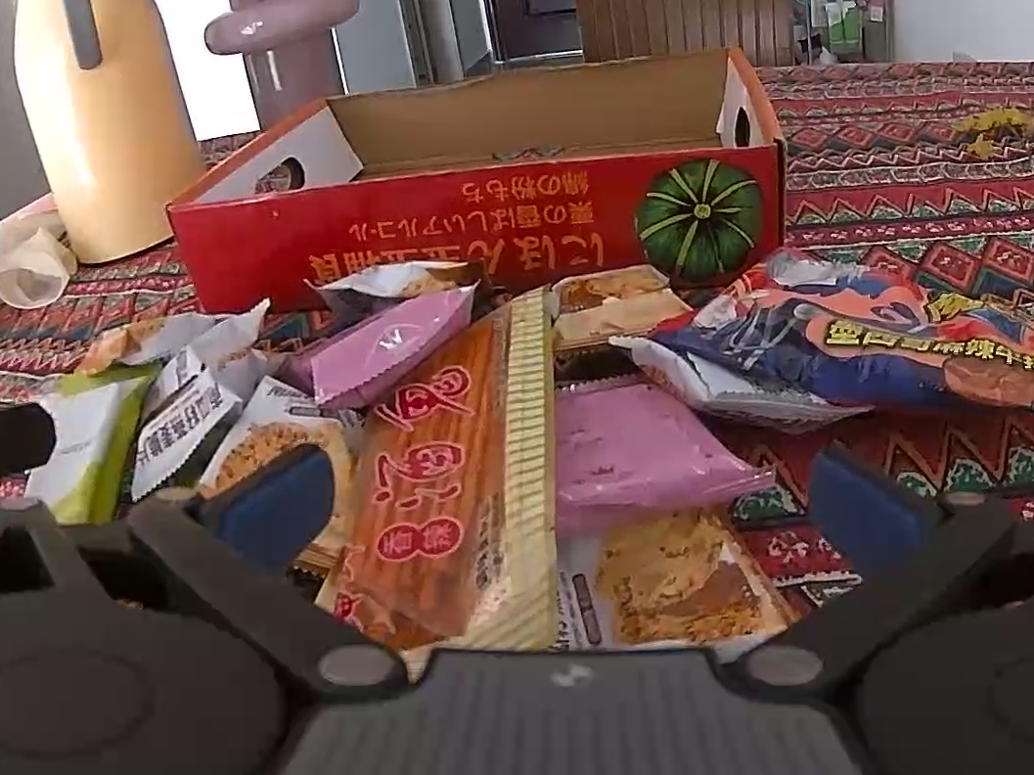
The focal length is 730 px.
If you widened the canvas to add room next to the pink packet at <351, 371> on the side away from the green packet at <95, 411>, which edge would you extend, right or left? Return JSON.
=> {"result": "right"}
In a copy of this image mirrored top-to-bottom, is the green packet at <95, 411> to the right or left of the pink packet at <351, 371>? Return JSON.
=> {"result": "left"}
